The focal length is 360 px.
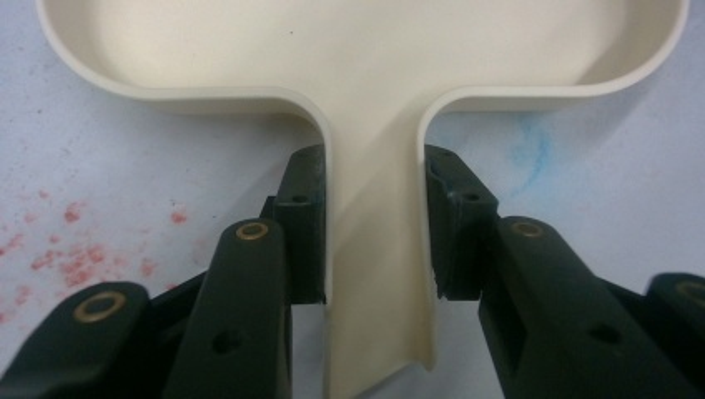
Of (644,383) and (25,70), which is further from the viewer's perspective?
(25,70)

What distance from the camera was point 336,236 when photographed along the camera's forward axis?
3.94 inches

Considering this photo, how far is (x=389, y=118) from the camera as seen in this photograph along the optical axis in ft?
0.337

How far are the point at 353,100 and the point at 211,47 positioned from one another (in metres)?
0.043

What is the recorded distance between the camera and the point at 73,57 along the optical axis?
85 mm

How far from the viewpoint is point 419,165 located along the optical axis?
0.308 ft

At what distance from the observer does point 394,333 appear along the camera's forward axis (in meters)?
0.099

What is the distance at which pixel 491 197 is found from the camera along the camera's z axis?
75 mm

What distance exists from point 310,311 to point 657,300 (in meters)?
0.078

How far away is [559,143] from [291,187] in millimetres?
91

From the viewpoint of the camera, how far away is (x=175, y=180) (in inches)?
4.43

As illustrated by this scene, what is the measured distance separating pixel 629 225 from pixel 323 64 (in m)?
0.110

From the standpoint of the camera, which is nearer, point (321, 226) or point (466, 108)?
point (321, 226)

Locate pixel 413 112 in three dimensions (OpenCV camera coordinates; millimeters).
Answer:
(17, -25, 103)

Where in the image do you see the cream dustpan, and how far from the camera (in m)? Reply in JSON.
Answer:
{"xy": [358, 50], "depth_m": 0.104}

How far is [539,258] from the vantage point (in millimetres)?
63

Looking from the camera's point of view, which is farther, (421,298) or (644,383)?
(421,298)

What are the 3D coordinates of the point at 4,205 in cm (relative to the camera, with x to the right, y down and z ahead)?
(-10.7, 0.2, 11.0)
